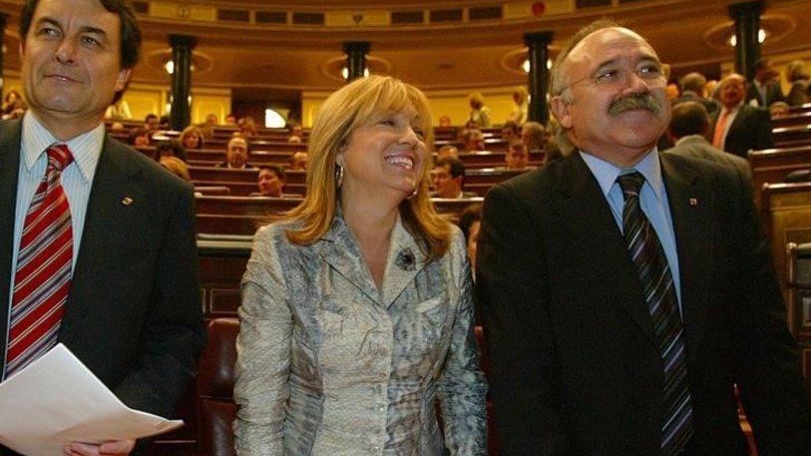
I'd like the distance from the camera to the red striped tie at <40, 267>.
roughly 1.43m
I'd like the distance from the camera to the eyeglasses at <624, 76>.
roughly 1.58m
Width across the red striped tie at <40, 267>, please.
roughly 0.08m
